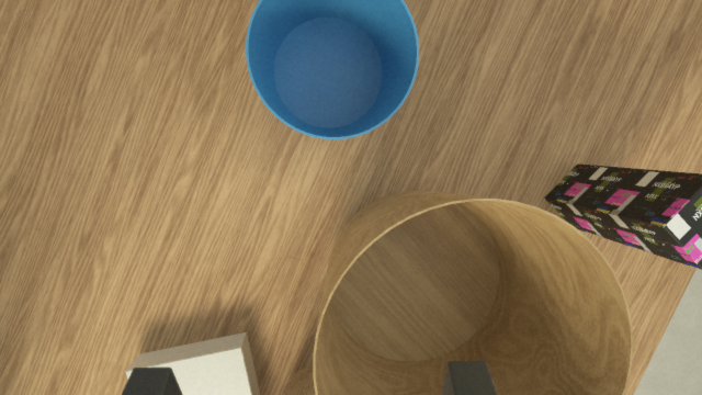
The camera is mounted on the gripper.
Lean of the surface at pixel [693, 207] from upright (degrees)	90
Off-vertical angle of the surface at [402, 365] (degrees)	6
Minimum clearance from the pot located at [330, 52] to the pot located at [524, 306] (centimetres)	5.9
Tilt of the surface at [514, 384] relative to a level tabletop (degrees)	85
